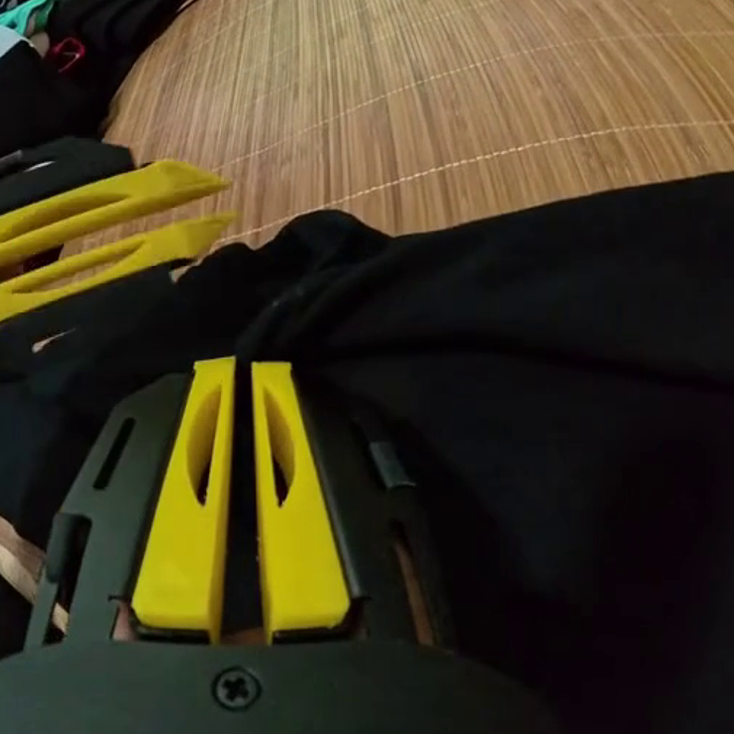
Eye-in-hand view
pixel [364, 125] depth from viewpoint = 11.0 in
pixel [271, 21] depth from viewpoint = 15.4 in
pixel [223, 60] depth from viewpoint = 16.2 in
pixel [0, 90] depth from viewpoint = 15.2 in
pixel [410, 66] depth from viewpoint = 10.9 in
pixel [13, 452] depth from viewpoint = 14.3 in
